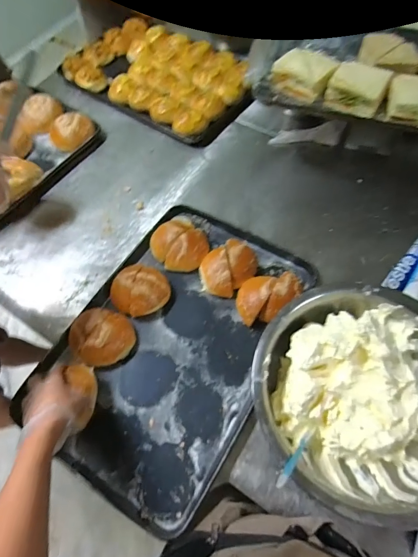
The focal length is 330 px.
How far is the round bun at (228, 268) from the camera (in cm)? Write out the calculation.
Opposite edges: (205, 290), (250, 247)
Physical span ≈ 14.2 cm
Apparent span = √((250 − 205)² + (290 − 247)²) = 62 px
Depth = focal length × physical span / apparent span = 330 × 14.2 / 62 = 75.6 cm
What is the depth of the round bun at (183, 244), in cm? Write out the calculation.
Opposite edges: (156, 229), (201, 263)
Physical span ≈ 13.4 cm
Apparent span = √((201 − 156)² + (263 − 229)²) = 56 px
Depth = focal length × physical span / apparent span = 330 × 13.4 / 56 = 79.0 cm
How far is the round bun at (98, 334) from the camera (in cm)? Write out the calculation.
Opposite edges: (68, 338), (137, 338)
Physical span ≈ 14.1 cm
Apparent span = 137 − 68 = 69 px
Depth = focal length × physical span / apparent span = 330 × 14.1 / 69 = 67.4 cm
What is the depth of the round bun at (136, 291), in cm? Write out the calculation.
Opposite edges: (109, 291), (171, 291)
Physical span ≈ 13.5 cm
Apparent span = 171 − 109 = 62 px
Depth = focal length × physical span / apparent span = 330 × 13.5 / 62 = 71.9 cm
